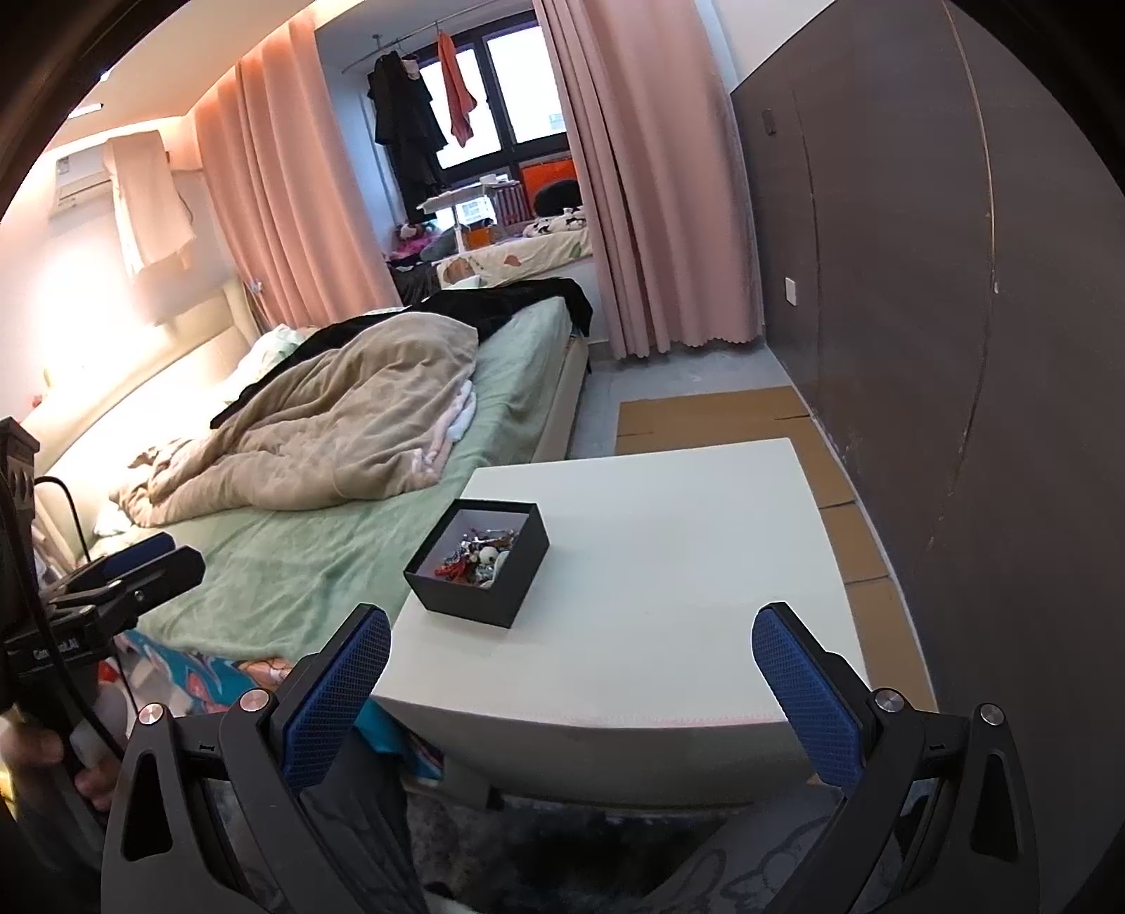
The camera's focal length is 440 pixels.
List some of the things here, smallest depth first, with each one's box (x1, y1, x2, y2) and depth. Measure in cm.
- small white table: [375, 439, 866, 808]; 32.5 cm
- black box: [404, 499, 549, 628]; 37.5 cm
- brown cardboard sheet: [616, 387, 935, 710]; 61.7 cm
- beige blanket: [111, 314, 477, 527]; 75.2 cm
- black garment: [210, 278, 593, 429]; 134.6 cm
- small white table: [418, 179, 520, 255]; 171.9 cm
- black garment: [390, 262, 440, 307]; 191.0 cm

